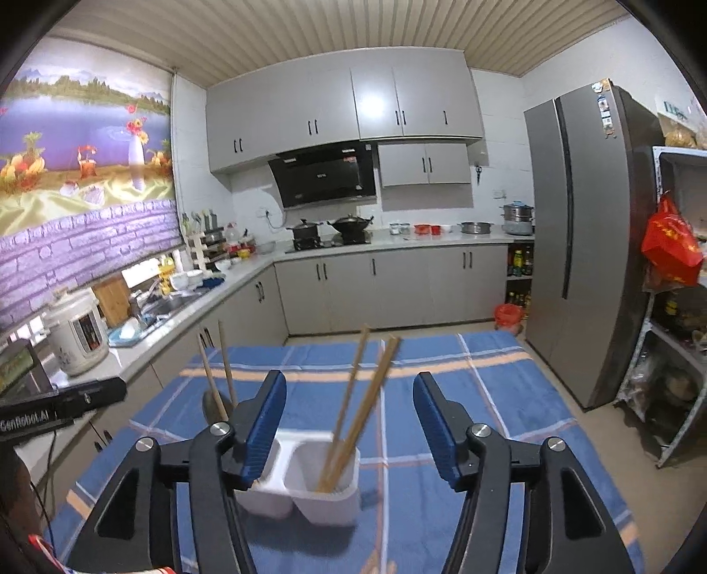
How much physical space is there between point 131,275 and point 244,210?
5.120 ft

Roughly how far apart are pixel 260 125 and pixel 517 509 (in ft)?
8.720

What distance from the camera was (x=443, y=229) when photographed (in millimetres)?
2364

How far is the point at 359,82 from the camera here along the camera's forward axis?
170.0cm

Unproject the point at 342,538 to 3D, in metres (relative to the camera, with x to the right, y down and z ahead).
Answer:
(-0.007, 0.259, 0.219)

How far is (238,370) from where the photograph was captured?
0.571m

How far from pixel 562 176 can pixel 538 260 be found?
63.8cm

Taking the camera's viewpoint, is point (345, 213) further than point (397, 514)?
Yes

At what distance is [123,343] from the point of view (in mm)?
825

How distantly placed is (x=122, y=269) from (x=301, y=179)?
167.1cm

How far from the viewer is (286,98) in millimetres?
1789

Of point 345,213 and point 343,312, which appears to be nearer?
point 343,312

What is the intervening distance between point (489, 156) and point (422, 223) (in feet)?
3.396

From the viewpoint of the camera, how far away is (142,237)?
129.6 centimetres

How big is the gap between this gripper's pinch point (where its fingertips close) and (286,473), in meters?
0.175

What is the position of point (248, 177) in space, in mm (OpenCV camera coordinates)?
(-1021, -1312, 2420)

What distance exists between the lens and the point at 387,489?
27.9 cm

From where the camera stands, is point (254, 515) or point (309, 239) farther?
point (309, 239)

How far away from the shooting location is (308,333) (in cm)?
240.4

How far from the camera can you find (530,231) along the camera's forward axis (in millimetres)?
1980

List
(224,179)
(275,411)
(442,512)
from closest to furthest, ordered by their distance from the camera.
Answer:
(275,411), (442,512), (224,179)

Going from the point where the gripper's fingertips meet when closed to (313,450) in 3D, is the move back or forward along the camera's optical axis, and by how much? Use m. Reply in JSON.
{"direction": "forward", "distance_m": 0.135}

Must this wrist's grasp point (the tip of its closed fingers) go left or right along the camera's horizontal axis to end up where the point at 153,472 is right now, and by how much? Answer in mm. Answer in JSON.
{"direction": "left", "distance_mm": 57}

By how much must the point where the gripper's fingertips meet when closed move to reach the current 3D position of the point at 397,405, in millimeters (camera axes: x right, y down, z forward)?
(79, 130, 297)

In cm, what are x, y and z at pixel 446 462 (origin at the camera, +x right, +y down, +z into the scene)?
(3.1, 5.0, 7.2)

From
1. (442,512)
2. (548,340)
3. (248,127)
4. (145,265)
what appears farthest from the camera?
(248,127)

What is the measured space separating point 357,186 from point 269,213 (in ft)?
3.070
